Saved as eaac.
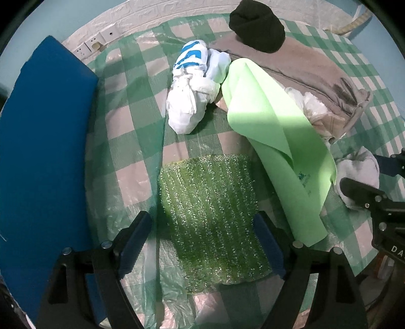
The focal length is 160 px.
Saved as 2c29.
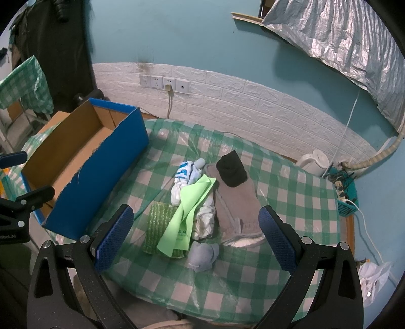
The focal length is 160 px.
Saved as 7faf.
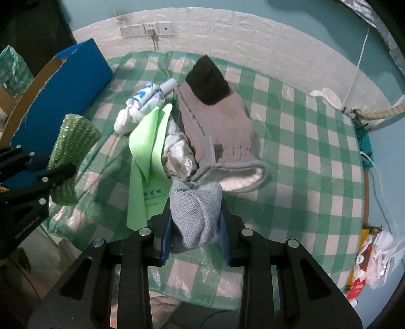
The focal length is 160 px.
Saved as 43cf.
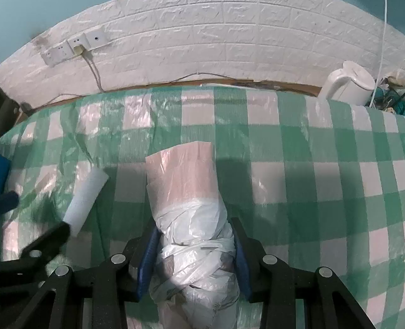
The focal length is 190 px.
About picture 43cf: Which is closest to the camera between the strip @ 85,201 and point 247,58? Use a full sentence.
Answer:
Out of the strip @ 85,201 and point 247,58, closest to the camera is the strip @ 85,201.
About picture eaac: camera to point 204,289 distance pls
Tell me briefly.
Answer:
The camera depth at point 204,289 is 0.088 m.
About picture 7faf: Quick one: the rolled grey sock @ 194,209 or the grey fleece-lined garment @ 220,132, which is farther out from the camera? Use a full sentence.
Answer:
Between the grey fleece-lined garment @ 220,132 and the rolled grey sock @ 194,209, the object deeper in the scene is the grey fleece-lined garment.
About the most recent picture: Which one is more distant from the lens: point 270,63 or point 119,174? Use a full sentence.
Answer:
Between point 270,63 and point 119,174, the object deeper in the scene is point 270,63.
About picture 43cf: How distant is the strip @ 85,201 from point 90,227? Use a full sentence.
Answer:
The real-world distance between point 90,227 and the strip @ 85,201 is approximately 0.025 m.
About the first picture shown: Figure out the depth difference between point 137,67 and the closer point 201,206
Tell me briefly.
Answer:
The extra depth of point 137,67 over point 201,206 is 0.032 m.
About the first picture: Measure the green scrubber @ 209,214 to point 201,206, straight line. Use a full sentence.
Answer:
Point 201,206 lies at a distance from the green scrubber @ 209,214 of about 0.008 m.
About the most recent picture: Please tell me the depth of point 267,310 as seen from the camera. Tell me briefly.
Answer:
The depth of point 267,310 is 0.047 m.
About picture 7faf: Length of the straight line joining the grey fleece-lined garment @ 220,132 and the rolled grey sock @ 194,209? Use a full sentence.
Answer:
The Euclidean distance from the grey fleece-lined garment @ 220,132 to the rolled grey sock @ 194,209 measures 0.128 m.
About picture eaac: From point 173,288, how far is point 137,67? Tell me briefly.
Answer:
Point 173,288 and point 137,67 sit about 0.215 m from each other.
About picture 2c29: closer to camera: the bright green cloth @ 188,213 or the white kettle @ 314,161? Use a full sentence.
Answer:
Between the bright green cloth @ 188,213 and the white kettle @ 314,161, the lens is nearest to the bright green cloth.
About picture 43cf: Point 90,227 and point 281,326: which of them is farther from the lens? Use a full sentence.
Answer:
Given point 90,227 and point 281,326, the farther one from the lens is point 90,227.
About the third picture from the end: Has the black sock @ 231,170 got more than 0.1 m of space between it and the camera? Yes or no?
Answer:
Yes.
